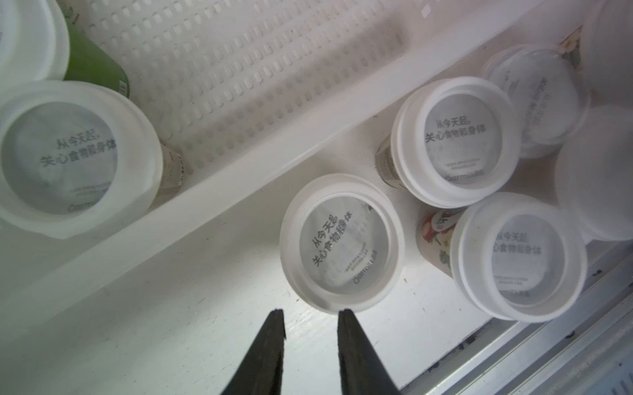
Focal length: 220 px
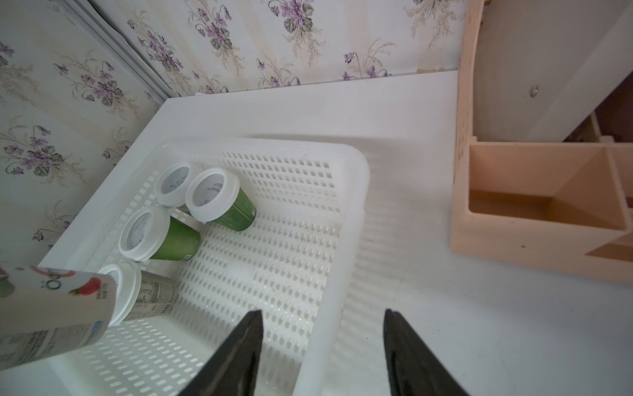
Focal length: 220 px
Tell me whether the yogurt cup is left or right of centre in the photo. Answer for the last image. Left.
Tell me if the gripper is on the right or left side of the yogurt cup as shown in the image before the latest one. Left.
